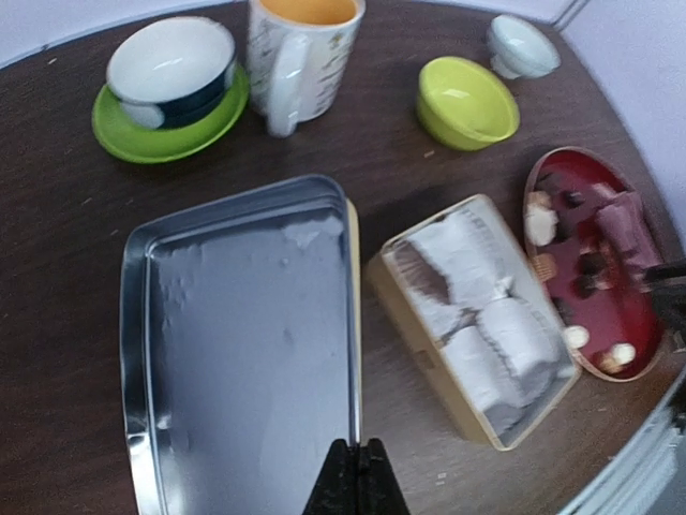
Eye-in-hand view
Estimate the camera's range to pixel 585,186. 42 cm, roughly.
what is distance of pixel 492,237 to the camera It's 31 cm away.
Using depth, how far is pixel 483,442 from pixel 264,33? It's about 37 cm.
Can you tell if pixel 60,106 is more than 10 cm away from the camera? Yes
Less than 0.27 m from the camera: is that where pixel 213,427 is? Yes
